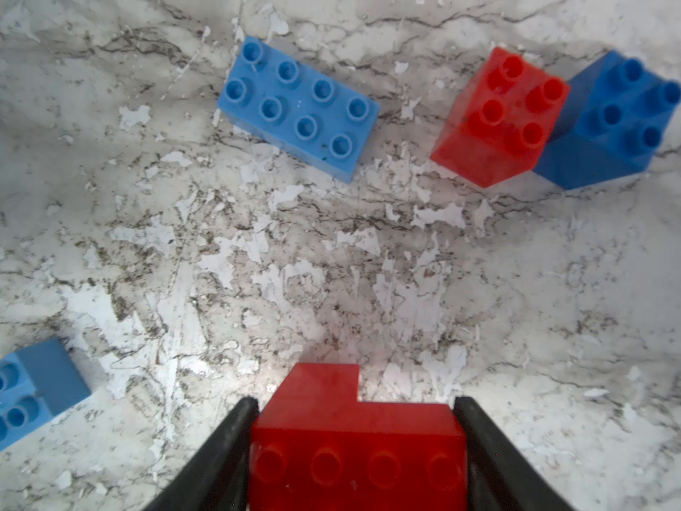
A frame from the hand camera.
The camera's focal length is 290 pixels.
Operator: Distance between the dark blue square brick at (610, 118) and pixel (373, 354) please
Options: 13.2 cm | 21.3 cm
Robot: 13.2 cm
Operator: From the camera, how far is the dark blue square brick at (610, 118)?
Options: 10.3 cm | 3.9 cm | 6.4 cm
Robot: 10.3 cm
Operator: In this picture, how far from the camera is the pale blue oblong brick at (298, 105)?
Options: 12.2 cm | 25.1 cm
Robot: 12.2 cm
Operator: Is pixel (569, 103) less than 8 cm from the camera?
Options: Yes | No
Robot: No
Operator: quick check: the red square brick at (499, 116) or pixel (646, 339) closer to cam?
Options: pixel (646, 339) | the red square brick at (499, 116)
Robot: the red square brick at (499, 116)
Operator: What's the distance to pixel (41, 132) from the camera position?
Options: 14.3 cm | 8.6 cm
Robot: 14.3 cm
